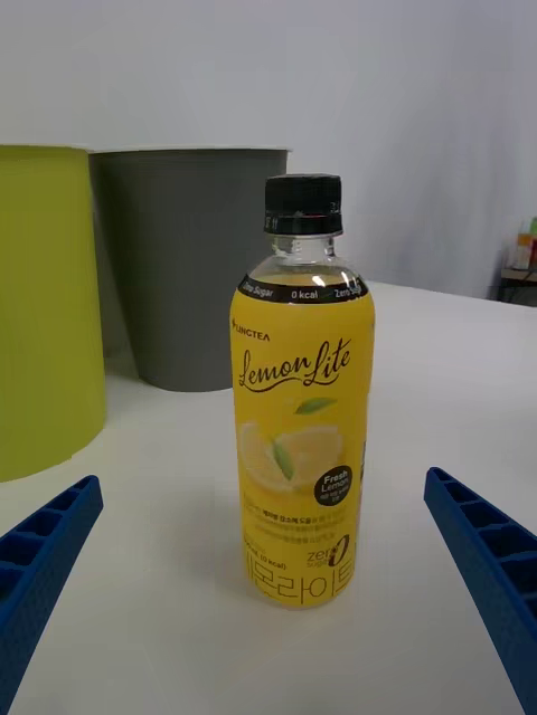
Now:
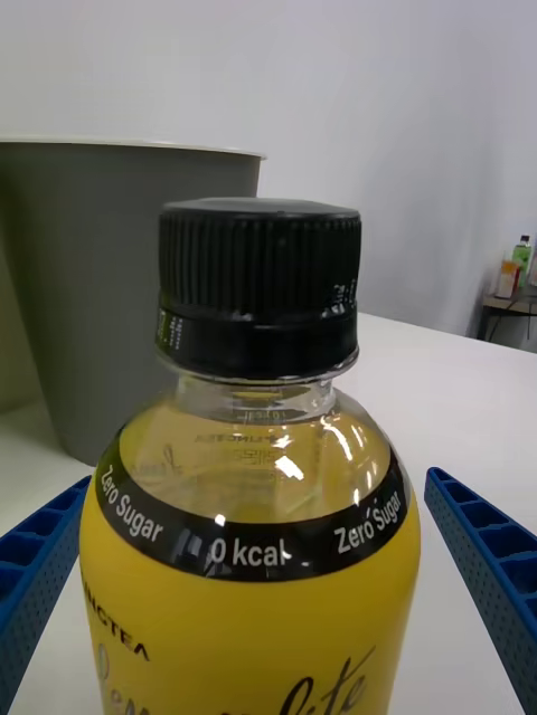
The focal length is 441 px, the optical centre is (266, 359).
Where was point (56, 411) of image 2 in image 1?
[141, 349]
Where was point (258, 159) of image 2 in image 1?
[286, 151]
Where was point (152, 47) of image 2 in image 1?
[196, 65]
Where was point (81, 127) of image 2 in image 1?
[145, 134]
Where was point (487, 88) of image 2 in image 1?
[495, 67]
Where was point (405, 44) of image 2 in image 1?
[411, 35]
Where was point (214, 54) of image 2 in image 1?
[244, 64]
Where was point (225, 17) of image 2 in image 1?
[252, 33]
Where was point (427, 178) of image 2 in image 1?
[437, 156]
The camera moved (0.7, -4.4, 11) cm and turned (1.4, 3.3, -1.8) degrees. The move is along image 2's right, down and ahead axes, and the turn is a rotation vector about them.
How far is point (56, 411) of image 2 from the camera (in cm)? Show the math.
In image 1: (141, 349)
Lens distortion: small
Corrected for the turn = (141, 349) rotated by (-1.4, -3.3, 1.8) degrees = (113, 355)
Parallax in x = 113 - 56 = 57 px
Pixels from centre = 113 - 266 = -153 px
Depth = (focal length * move right - pixels from centre * move ahead) / parallax = (441 * 0.7 - (-153) * 11) / 57 = (308.7 - (-1683)) / 57 = 1991.7 / 57 = 34.9 cm
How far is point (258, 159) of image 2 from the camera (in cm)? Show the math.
In image 1: (286, 151)
Lens distortion: small
Corrected for the turn = (286, 151) rotated by (-1.4, -3.3, 1.8) degrees = (267, 165)
Parallax in x = 267 - 258 = 9 px, too small to triangulate
Depth by eye: about 29.6 cm
